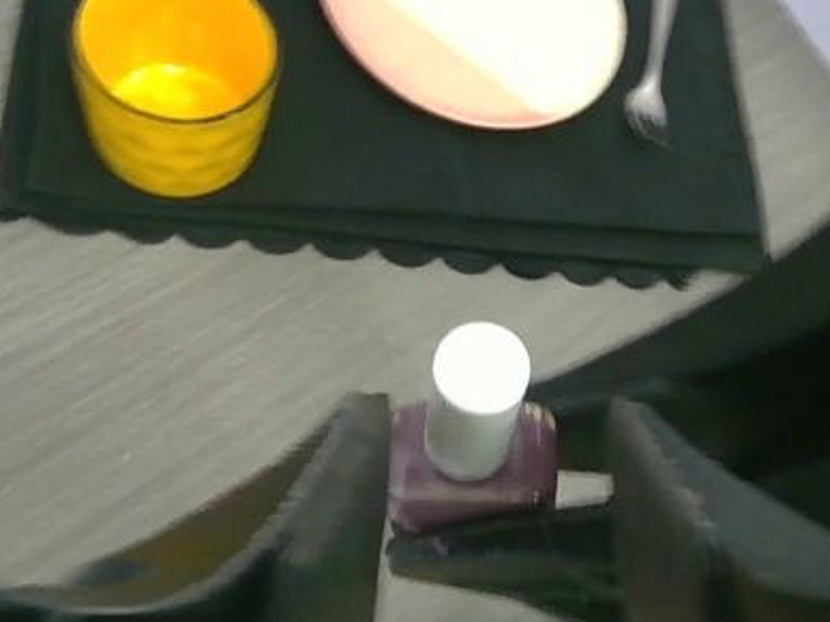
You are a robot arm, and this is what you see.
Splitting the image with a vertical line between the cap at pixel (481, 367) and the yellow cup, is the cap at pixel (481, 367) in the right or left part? right
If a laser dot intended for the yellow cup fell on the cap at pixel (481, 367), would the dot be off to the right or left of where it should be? right
